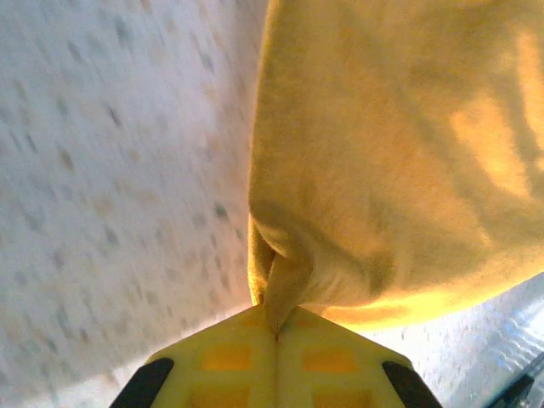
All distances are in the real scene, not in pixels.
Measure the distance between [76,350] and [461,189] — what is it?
13.1 cm

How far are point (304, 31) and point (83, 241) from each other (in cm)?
6.8

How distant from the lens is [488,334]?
26.0 centimetres

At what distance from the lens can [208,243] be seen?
0.087m

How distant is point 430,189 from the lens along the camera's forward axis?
116 millimetres

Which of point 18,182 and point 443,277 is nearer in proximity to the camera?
point 18,182

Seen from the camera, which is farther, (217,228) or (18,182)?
(217,228)

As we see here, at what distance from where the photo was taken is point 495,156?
12.4 cm

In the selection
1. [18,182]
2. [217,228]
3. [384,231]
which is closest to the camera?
[18,182]

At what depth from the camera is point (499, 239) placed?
0.140m

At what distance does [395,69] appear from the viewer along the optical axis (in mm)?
93

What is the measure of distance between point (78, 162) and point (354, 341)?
67 millimetres

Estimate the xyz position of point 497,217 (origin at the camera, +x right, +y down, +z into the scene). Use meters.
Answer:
(0.094, 0.006, 0.136)

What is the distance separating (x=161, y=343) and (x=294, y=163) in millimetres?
61

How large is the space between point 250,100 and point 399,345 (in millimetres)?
157

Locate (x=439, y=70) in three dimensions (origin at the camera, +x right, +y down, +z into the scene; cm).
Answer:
(5.1, -4.0, 10.0)

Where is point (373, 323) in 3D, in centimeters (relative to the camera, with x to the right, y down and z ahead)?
(4.0, 4.7, 12.9)

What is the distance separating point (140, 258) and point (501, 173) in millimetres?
134

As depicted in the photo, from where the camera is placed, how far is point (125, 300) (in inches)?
3.12

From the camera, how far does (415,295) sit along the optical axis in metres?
0.125

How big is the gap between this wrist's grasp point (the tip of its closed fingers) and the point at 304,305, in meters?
0.013

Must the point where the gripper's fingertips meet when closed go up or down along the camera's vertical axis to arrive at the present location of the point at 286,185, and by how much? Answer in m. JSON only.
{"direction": "up", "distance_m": 0.039}

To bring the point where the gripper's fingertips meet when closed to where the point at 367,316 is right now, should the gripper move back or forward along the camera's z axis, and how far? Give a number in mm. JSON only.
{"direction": "forward", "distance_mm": 31}

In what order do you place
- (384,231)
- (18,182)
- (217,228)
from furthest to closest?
(384,231) > (217,228) > (18,182)

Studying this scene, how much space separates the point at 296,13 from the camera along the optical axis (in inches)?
2.98

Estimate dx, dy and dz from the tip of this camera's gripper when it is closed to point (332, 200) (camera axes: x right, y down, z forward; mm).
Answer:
(16, -35, 3)

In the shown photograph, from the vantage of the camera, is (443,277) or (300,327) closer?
(300,327)
